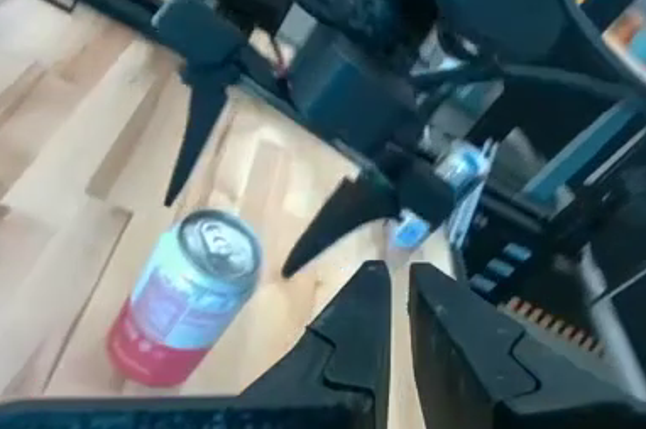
How long is the can at x=197, y=286, measured along its longest visible side (cm)? Return JSON.
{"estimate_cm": 12.7}
How far should the jaws open to grab the can at x=197, y=286 (cm)? Return JSON.
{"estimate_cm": 5.9}
